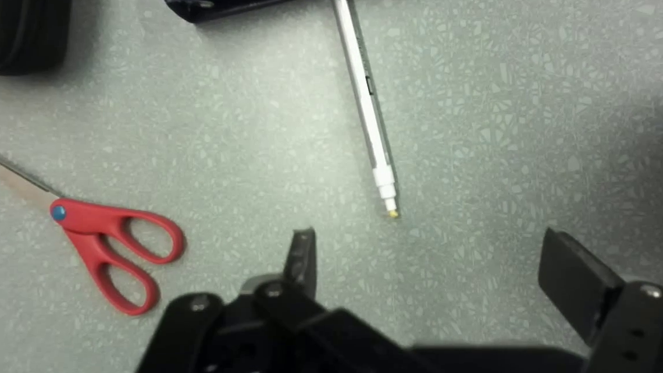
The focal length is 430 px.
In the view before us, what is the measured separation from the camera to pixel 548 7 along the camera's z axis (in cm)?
22.1

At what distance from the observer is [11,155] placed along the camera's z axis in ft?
1.01

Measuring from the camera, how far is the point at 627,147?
0.705ft

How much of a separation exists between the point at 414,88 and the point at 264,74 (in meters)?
0.09

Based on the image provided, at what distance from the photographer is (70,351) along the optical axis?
0.31m

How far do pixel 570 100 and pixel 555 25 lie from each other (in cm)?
4.0

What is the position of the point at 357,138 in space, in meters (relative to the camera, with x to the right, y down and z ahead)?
(0.015, -0.028, 0.249)

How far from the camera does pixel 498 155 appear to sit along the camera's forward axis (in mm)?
230

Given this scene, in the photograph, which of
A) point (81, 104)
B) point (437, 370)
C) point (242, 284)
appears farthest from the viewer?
point (81, 104)

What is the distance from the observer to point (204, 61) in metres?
0.27

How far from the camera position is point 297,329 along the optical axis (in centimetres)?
9.5

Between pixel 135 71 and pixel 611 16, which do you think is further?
pixel 135 71

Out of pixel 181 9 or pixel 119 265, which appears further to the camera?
pixel 119 265

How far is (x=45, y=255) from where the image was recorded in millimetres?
307

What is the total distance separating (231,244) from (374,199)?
9.6cm

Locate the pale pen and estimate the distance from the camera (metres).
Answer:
[364,98], 0.245 metres

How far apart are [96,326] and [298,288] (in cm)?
24.8

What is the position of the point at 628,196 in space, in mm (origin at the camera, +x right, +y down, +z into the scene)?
(154, 5, 216)
